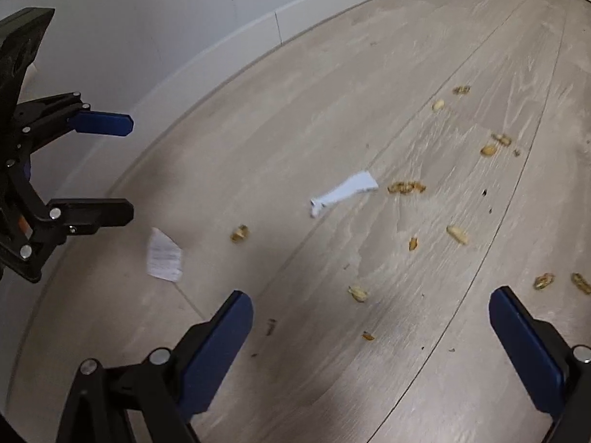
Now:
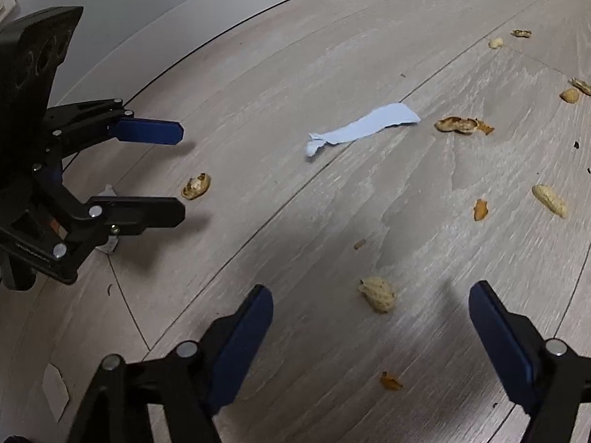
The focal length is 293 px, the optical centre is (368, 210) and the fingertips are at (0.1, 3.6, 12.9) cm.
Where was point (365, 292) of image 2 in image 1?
[352, 292]
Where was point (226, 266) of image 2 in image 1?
[271, 283]
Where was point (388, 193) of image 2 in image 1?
[360, 235]
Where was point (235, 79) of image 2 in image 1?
[245, 141]
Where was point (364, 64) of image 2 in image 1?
[340, 134]
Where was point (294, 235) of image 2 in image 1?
[310, 263]
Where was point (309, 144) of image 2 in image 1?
[312, 208]
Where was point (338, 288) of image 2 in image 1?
[337, 290]
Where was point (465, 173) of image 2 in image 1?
[405, 221]
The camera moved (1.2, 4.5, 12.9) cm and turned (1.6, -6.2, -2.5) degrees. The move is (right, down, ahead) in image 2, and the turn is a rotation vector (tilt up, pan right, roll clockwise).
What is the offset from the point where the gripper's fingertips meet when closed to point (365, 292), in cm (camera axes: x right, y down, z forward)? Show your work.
In image 1: (352, 292)
Lens distortion: small
Without the rotation = (352, 292) rotated by (-1.6, 6.2, 2.5) degrees = (380, 301)
Parallax in x = 380 − 365 = 15 px
Pixels from centre = 380 − 368 = 12 px
Depth = (focal length × move right − pixels from centre × move ahead) / parallax = (293 × 1.2 − 12 × 12.9) / 15 = (351.6 − 154.8) / 15 = 196.8 / 15 = 13.1 cm
Right of the camera = (x − centre x) × depth / focal length = (365 − 368) × 13.1 / 293 = -0.1 cm
Down from the camera = (y − centre y) × depth / focal length = (292 − 210) × 13.1 / 293 = 3.7 cm
From the fingertips = (right, down, depth) − fingertips = (-0.1, 3.7, 13.1) − (0.1, 3.6, 12.9) = (-0.2, 0.1, 0.2) cm
Between the fingers? yes
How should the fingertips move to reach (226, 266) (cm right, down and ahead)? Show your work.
In image 1: (271, 283)
Lens distortion: too large to triangulate
Depth by eye ≈ 15.0 cm
Right of the camera ≈ -8.1 cm
Down from the camera ≈ 3.2 cm
From the fingertips = (right, down, depth) − fingertips = (-8.1, 3.2, 15.0) − (0.1, 3.6, 12.9) = (-8.2, -0.4, 2.1) cm
Between the fingers? no
